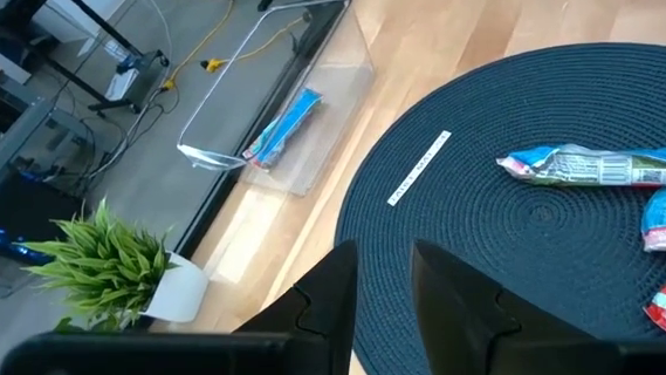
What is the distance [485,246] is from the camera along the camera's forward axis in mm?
316

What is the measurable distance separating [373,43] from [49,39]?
4460 mm

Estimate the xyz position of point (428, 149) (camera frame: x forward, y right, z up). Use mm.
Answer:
(394, 100, 40)

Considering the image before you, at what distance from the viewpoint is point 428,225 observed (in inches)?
13.76

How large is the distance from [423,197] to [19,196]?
2.766 metres

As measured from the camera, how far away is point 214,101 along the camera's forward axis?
484 millimetres

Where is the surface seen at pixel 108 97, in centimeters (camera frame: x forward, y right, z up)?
(331.8, -197.3, 78.6)

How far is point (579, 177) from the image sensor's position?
29.1 centimetres

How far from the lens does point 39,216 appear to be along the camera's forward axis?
93.62 inches

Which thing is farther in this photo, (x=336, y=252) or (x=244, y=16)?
(x=244, y=16)

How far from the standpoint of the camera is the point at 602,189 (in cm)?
29.5

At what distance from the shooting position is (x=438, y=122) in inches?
16.03

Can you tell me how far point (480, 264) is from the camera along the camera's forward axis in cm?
31.0

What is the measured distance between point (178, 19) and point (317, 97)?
401.5 centimetres

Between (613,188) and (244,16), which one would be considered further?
(244,16)

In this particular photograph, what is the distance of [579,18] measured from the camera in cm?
39.3

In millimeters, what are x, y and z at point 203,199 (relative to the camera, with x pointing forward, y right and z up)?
(506, -173, -16)

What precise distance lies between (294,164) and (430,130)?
6.82 inches

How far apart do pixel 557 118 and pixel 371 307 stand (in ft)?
0.794

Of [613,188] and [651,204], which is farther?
[613,188]

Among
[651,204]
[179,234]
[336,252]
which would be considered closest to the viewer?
[336,252]

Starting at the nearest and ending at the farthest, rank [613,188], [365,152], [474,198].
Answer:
[613,188]
[474,198]
[365,152]

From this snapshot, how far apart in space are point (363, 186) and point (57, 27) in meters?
4.572
